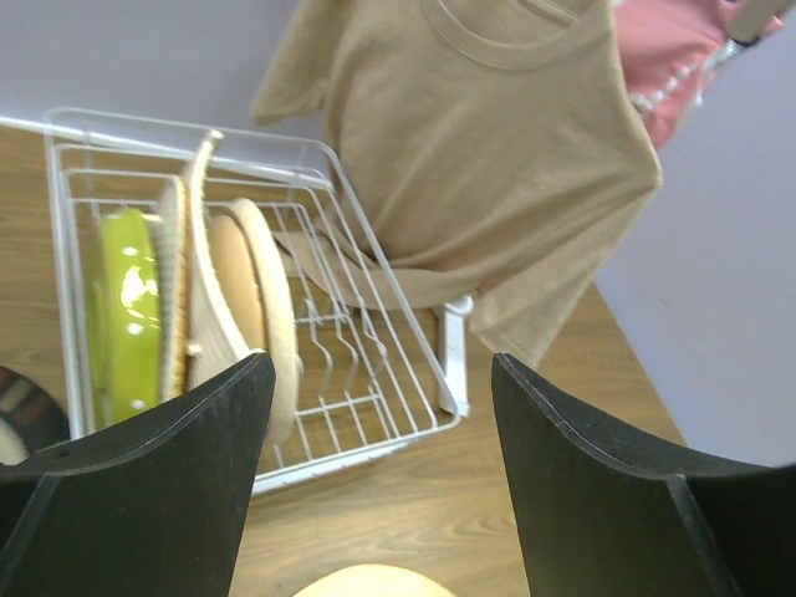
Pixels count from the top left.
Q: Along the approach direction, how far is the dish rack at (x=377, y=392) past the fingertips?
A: ~0.209 metres.
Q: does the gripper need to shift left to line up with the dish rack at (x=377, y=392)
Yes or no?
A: Yes.
